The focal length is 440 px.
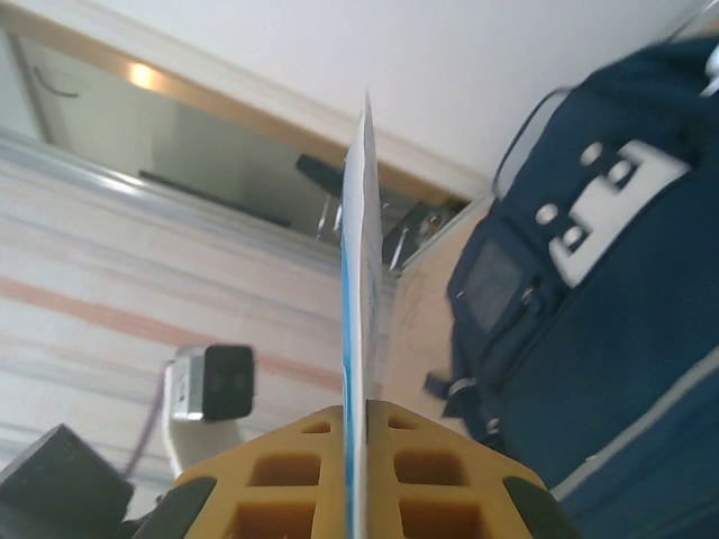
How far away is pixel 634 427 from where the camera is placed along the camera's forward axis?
261 millimetres

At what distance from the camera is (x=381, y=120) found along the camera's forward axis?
0.69 meters

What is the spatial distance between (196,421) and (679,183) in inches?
13.00

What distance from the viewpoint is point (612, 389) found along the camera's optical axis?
11.14 inches

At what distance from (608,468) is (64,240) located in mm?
816

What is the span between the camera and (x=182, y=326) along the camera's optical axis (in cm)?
76.5

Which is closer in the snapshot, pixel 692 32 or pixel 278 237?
pixel 692 32

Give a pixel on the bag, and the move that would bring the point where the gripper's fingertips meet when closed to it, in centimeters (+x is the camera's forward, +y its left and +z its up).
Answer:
(607, 303), offset (21.2, -17.3, 0.8)

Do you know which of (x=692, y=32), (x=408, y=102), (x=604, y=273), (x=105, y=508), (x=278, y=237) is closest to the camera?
(x=105, y=508)

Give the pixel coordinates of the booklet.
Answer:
(360,247)

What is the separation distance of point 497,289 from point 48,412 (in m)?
0.66

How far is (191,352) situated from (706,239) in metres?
0.30

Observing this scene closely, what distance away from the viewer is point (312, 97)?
0.67m

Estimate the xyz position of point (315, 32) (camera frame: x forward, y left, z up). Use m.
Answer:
(0.575, 0.055, 0.307)

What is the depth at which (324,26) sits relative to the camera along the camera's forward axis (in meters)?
0.57

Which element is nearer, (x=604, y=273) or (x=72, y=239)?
(x=604, y=273)

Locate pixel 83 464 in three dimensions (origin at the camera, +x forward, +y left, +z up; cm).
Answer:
(24.3, 15.1, -10.9)

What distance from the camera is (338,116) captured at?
0.70 metres

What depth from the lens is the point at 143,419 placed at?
27.22 inches
